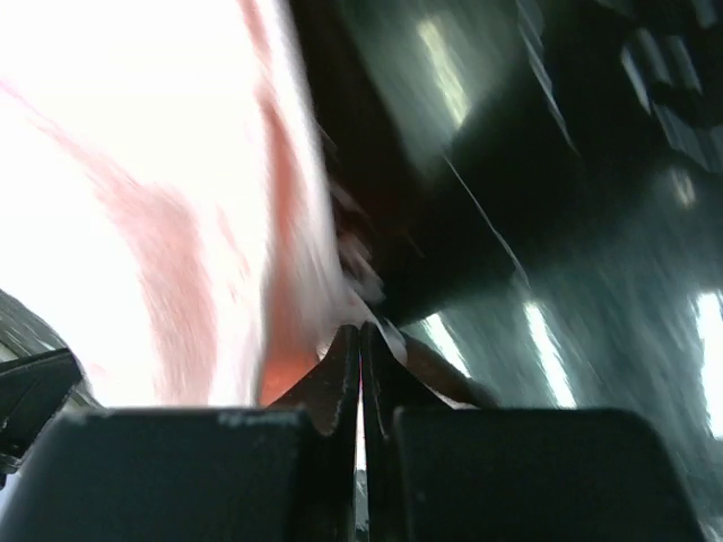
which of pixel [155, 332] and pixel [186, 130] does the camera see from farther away Pixel [155, 332].
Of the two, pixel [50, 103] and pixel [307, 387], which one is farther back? Pixel [50, 103].
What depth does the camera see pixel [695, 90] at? Approximately 6.8 cm.
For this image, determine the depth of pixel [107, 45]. Approximately 11.6 cm.
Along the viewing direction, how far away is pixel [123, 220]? Approximately 16.5 cm.
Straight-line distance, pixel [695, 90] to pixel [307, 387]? Approximately 8.5 cm.
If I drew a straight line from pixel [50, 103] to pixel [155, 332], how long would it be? Approximately 10.3 cm.
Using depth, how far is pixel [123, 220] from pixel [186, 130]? Approximately 6.1 cm.
